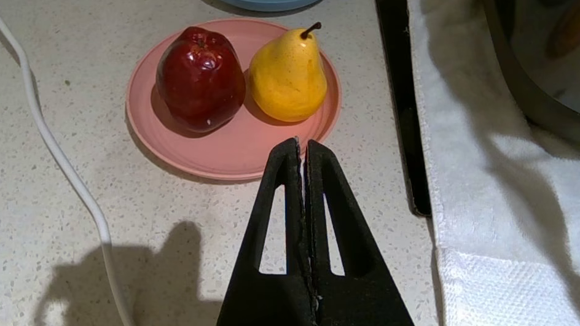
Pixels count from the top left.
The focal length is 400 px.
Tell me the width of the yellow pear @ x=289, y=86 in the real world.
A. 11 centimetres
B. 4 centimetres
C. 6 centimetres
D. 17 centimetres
C.
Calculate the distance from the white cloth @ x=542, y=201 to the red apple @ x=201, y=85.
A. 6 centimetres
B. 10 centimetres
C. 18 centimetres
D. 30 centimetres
D.
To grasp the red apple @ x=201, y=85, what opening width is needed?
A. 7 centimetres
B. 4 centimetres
A.
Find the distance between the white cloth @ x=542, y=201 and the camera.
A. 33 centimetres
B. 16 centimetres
A.
